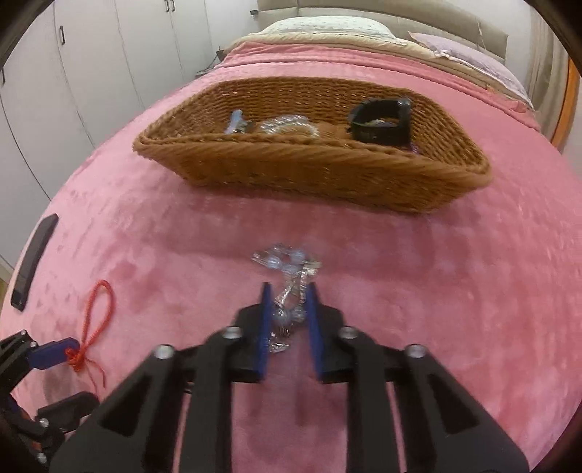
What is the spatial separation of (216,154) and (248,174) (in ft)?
0.126

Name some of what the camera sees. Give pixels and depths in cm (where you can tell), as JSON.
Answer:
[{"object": "clear bead bracelet", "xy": [287, 123]}, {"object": "black band", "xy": [382, 123]}, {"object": "silver beaded bracelet", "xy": [287, 262]}, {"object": "wicker basket", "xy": [313, 171], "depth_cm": 14.2}, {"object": "dark phone", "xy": [35, 262]}]

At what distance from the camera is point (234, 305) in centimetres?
12.7

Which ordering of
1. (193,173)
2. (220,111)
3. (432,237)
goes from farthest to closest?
(220,111), (193,173), (432,237)

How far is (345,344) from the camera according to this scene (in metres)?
0.072

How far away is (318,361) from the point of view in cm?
7.0

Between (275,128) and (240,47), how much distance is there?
38.66 inches

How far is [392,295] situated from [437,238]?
0.065m

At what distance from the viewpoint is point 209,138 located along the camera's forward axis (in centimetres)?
12.9

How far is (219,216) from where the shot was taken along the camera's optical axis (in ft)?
0.566

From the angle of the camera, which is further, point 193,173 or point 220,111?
point 220,111

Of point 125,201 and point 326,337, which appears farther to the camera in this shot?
point 125,201

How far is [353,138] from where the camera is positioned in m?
0.188

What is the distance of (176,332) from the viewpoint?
0.117 metres

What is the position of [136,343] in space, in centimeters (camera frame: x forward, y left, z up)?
(11.0, 10.1, -7.0)

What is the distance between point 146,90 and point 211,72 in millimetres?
688

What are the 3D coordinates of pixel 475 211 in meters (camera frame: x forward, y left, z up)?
(0.160, -0.178, 0.024)

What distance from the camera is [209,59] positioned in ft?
4.461
